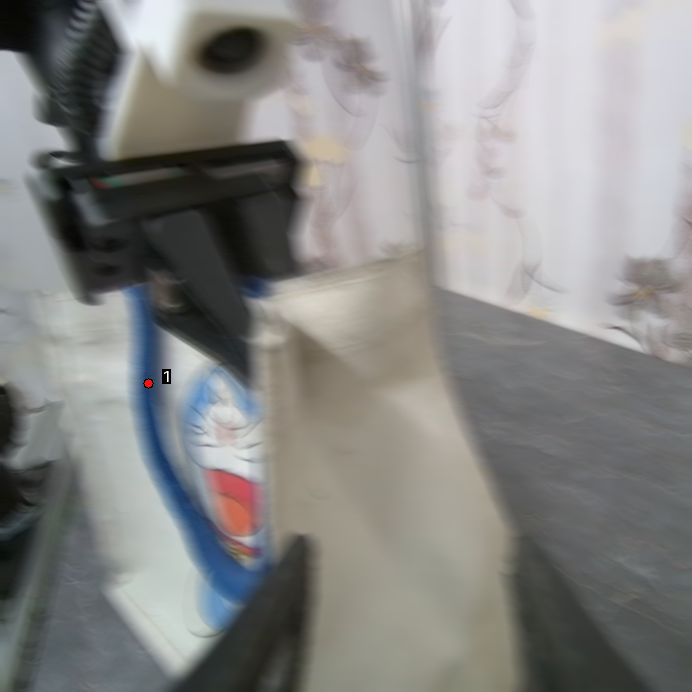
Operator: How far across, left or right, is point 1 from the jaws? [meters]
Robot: Left: 0.137 metres.
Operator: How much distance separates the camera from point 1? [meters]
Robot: About 0.206 metres.
